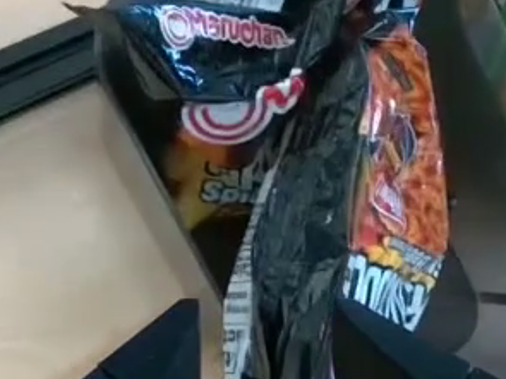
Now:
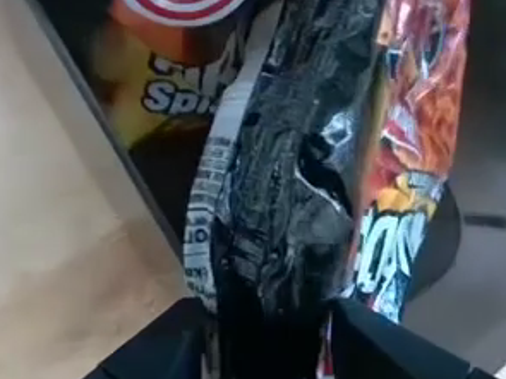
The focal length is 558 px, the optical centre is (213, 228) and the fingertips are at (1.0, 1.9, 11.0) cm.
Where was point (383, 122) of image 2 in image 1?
[367, 191]
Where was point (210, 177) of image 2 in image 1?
[245, 247]
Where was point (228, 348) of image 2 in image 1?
[254, 367]
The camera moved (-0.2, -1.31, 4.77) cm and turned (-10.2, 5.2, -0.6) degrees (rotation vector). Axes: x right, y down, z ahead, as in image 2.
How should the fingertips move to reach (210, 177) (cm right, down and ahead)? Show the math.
In image 1: (245, 247)
Lens distortion: small
Without the rotation = (245, 247) rotated by (10.2, -5.2, 0.6) degrees = (195, 147)
Parallax in y = 147 - 177 = -30 px
Pixels from centre = 147 - 228 = -81 px
Depth = (focal length · move down - pixels from centre · move ahead) / parallax = (558 · (-1.31) - (-81) · 4.77) / (-30) = (-730.98 - (-386.37)) / (-30) = -344.61 / (-30) = 11.5 cm
Right of the camera = (x - centre x) · depth / focal length = (210 - 213) · 11.5 / 558 = -0.1 cm
Down from the camera = (y - centre y) · depth / focal length = (177 - 228) · 11.5 / 558 = -1.1 cm
Offset = (right, down, depth) - fingertips = (-0.1, -1.1, 11.5) - (1.0, 1.9, 11.0) = (-1.1, -3.0, 0.5) cm
Between the fingers? no
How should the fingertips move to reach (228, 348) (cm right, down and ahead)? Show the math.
In image 1: (254, 367)
Lens distortion: small
Without the rotation = (254, 367) rotated by (10.2, -5.2, 0.6) degrees = (202, 265)
Parallax in y = 265 - 348 = -83 px
Pixels from centre = 265 - 228 = 37 px
Depth = (focal length · move down - pixels from centre · move ahead) / parallax = (558 · (-1.31) - 37 · 4.77) / (-83) = (-730.98 - 176.49) / (-83) = -907.47 / (-83) = 10.9 cm
Right of the camera = (x - centre x) · depth / focal length = (228 - 213) · 10.9 / 558 = 0.3 cm
Down from the camera = (y - centre y) · depth / focal length = (348 - 228) · 10.9 / 558 = 2.3 cm
Offset = (right, down, depth) - fingertips = (0.3, 2.3, 10.9) - (1.0, 1.9, 11.0) = (-0.7, 0.4, -0.1) cm
Between the fingers? yes
